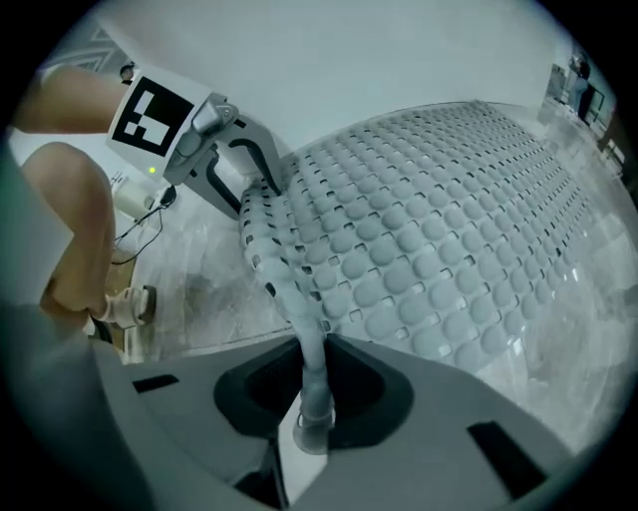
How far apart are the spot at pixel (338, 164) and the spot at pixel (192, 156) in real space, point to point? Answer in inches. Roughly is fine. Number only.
8
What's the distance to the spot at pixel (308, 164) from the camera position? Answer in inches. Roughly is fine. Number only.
9
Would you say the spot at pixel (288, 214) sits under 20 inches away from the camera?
yes
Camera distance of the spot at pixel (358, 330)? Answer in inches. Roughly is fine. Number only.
5
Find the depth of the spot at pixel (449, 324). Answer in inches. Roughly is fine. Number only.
4
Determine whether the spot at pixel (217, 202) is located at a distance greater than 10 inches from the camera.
no
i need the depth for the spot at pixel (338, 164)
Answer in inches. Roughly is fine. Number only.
8
